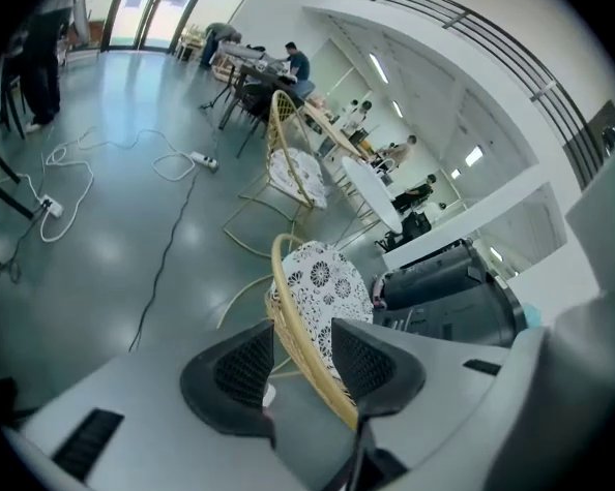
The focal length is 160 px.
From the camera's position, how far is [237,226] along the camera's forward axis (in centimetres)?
94.8

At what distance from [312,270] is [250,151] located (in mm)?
1465

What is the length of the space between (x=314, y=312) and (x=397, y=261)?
1987 millimetres

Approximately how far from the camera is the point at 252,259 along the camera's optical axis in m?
0.913

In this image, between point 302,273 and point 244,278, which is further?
point 244,278

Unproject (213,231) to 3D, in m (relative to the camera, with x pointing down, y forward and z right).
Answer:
(-0.083, 0.835, -0.547)

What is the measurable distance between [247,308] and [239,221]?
1.799 feet

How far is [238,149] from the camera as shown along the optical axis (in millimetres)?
1276

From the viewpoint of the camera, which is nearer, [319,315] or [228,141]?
[319,315]

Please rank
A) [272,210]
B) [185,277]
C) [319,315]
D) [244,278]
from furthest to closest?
1. [272,210]
2. [244,278]
3. [185,277]
4. [319,315]

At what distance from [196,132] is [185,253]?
1179 millimetres

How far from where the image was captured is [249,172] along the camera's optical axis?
4.006ft

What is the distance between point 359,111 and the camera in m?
2.489

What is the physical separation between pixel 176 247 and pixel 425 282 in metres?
1.756

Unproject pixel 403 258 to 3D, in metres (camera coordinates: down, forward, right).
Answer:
(0.188, 1.931, 1.296)

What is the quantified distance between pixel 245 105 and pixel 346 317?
1.644 meters

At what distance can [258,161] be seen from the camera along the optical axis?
1362 millimetres

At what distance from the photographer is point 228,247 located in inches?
33.48

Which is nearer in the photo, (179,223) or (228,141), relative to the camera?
(179,223)

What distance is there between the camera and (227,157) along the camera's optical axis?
45.04 inches

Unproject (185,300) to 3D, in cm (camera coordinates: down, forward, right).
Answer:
(25.8, 60.2, -56.4)

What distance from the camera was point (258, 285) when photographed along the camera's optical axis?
33.85 inches

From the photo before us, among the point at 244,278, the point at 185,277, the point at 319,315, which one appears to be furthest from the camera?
the point at 244,278
